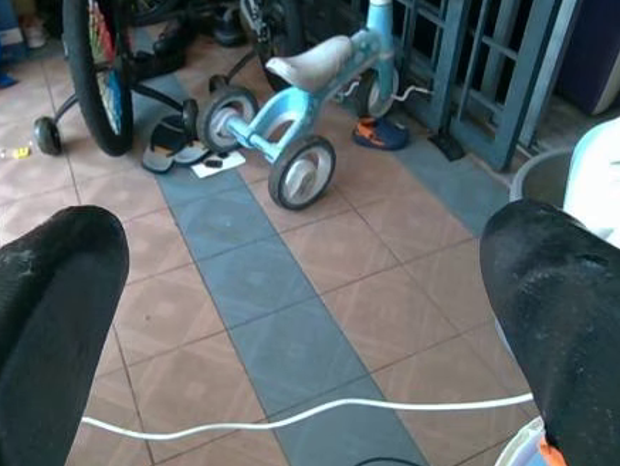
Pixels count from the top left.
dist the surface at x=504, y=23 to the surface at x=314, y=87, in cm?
Just about 40.4 cm.
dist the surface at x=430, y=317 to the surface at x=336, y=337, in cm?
Just about 17.2 cm.
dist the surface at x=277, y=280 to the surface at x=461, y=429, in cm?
Just about 40.6 cm.
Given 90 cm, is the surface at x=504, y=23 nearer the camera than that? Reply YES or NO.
NO
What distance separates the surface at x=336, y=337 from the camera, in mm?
Estimated at 1009 mm.
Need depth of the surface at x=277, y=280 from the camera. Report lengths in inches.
The depth is 42.9 in.
